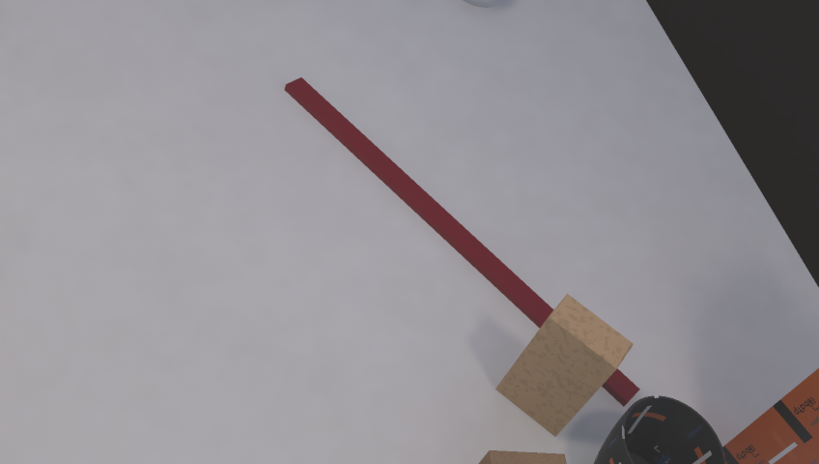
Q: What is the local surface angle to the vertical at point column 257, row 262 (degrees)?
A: 90 deg.
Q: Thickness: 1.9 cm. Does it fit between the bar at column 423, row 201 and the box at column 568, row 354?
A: Yes.
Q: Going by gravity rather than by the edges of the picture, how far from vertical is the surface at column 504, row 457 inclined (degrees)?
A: 90 deg.
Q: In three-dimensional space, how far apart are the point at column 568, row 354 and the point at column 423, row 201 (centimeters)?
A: 15.6 cm.
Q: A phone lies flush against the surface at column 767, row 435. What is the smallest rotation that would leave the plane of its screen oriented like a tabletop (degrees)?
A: 90 deg.
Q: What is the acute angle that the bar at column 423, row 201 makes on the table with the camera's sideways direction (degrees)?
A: 43 deg.
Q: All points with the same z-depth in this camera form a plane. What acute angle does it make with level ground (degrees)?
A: 43 deg.
